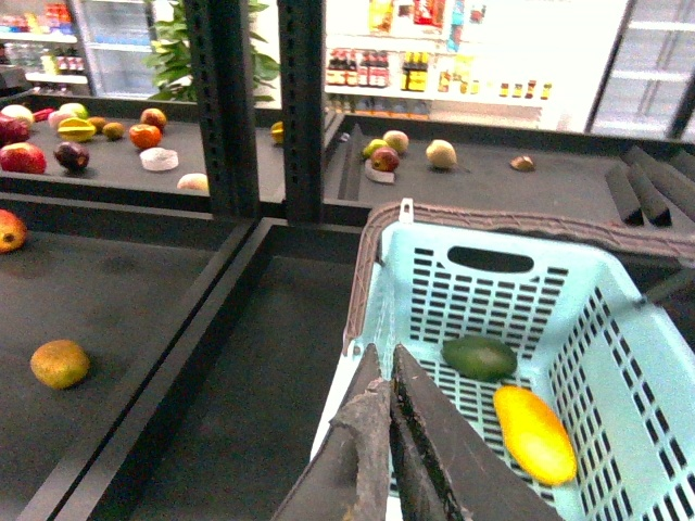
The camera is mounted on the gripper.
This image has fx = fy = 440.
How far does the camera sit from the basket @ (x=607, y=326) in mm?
464

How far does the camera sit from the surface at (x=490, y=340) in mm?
566

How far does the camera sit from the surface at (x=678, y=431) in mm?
338

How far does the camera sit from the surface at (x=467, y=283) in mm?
564

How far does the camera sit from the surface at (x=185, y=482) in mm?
466

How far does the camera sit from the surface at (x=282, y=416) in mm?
543

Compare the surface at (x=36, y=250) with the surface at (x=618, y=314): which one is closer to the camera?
surface at (x=618, y=314)

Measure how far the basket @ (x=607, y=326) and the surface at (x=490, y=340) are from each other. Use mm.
142

